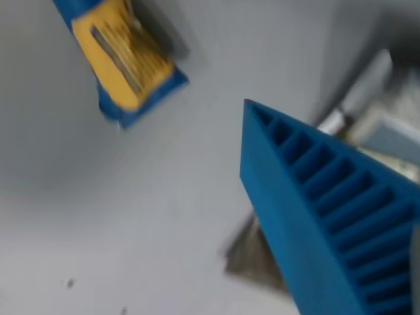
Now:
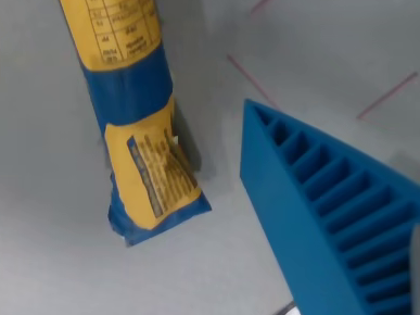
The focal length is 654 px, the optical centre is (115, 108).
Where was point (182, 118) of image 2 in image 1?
[145, 7]
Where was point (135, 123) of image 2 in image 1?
[91, 11]
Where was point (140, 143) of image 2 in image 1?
[102, 30]
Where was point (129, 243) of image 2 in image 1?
[123, 126]
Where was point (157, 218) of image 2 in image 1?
[138, 97]
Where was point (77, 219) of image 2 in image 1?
[82, 124]
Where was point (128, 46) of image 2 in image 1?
out of view
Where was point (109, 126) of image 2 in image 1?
[73, 21]
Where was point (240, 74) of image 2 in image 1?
out of view
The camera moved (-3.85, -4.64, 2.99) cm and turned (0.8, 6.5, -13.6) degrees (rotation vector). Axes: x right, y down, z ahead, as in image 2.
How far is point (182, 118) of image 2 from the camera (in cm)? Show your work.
Same point in image 1: (145, 7)
Lens distortion: small
Without the rotation = (145, 7) rotated by (-0.8, -6.5, 13.6) degrees = (93, 17)
Disparity in y = 17 − 118 = -101 px
Pixels from centre = 17 − 108 = -91 px
Depth = (focal length × move down − pixels from centre × move ahead) ÷ disparity = (654 × (-4.64) − (-91) × 2.99) ÷ (-101) = (-3034.56 − (-272.09)) ÷ (-101) = -2762.47 ÷ (-101) = 27.4 cm
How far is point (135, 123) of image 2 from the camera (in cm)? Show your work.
Same point in image 1: (91, 11)
Lens distortion: small
Without the rotation = (91, 11) rotated by (-0.8, -6.5, 13.6) degrees = (40, 8)
Disparity in y = 8 − 123 = -115 px
Pixels from centre = 8 − 108 = -100 px
Depth = (focal length × move down − pixels from centre × move ahead) ÷ disparity = (654 × (-4.64) − (-100) × 2.99) ÷ (-115) = (-3034.56 − (-299)) ÷ (-115) = -2735.56 ÷ (-115) = 23.8 cm
